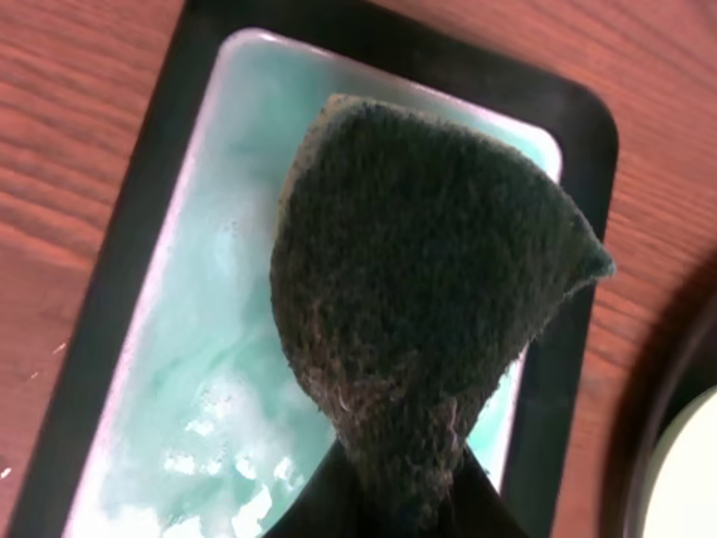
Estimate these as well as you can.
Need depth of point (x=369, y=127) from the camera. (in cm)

7.6 cm or so.

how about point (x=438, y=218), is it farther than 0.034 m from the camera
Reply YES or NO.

YES

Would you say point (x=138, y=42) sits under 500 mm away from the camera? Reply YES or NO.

YES

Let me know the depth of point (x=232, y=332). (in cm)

Point (x=232, y=332) sits about 20.8 cm away.

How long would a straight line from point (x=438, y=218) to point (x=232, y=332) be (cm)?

15.5 cm

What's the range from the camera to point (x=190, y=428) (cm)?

20.2 cm from the camera.

